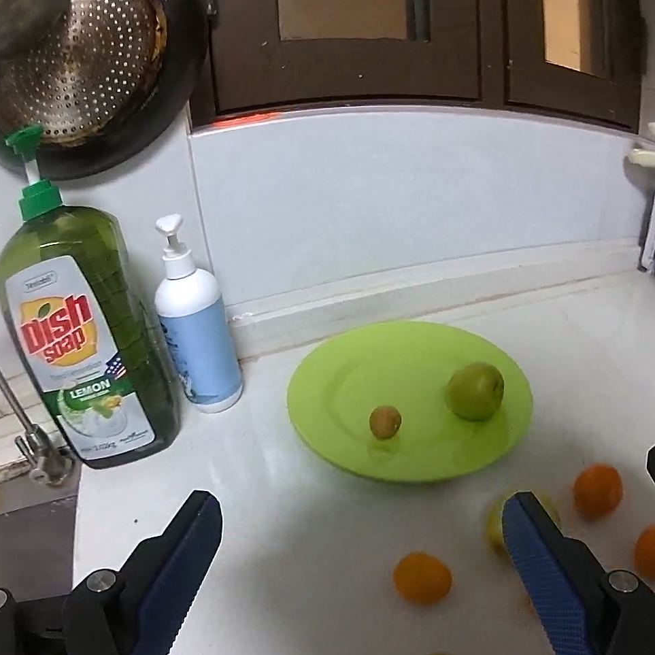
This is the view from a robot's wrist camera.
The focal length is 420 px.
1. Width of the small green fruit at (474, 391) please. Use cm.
4.9
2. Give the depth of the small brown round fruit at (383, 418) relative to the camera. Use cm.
33.7
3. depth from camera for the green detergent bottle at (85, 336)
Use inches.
10.1
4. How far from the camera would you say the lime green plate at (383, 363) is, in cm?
43.2
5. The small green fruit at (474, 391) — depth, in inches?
13.1
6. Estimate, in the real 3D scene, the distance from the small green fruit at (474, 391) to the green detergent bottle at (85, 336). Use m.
0.307
